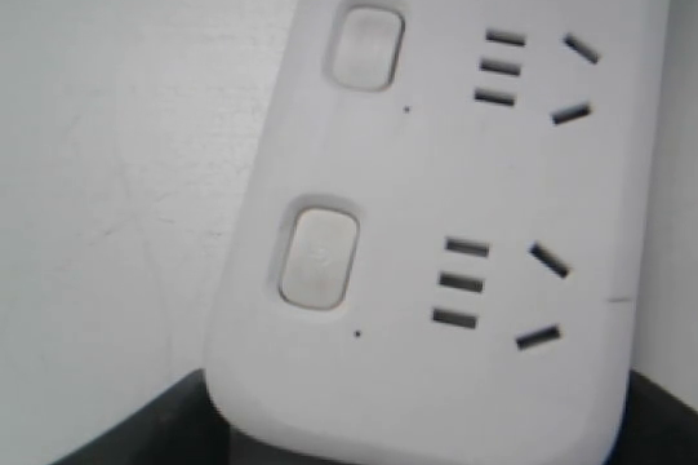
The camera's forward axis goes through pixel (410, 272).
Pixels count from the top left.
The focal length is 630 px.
Along the camera axes (x right, y up, z backward), how far is the power strip from the camera in each direction? Give signed values in centimeters.
=> (0.2, -0.7, -9.4)
how far is the switch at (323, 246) from the camera along each axis (x right, y up, z backward)? give three numbers in centimeters.
=> (-1.3, 0.4, -9.8)
